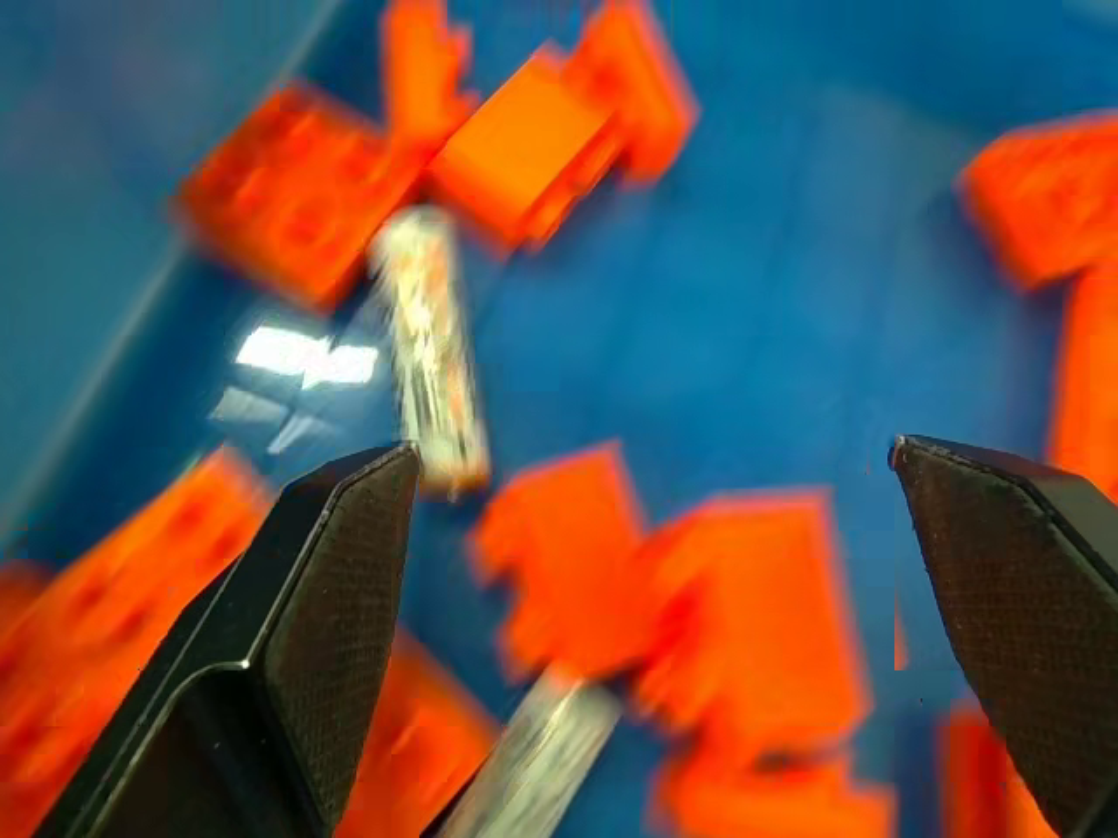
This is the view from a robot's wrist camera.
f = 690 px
> If the gripper fingers can only open to 3 centimeters, is the white alkaline battery at (413, 254) narrow enough to fit between them?
(A) No
(B) Yes
(B)
> The orange brick at (289, 199) needs to end up where the white alkaline battery at (413, 254) is; how far left/right, up/down and forward/back should it go by the camera's axes?
(A) 2.2 centimeters right, then 0.9 centimeters down, then 0.4 centimeters forward
(B) 2.2 centimeters left, then 0.9 centimeters down, then 0.4 centimeters forward
(A)
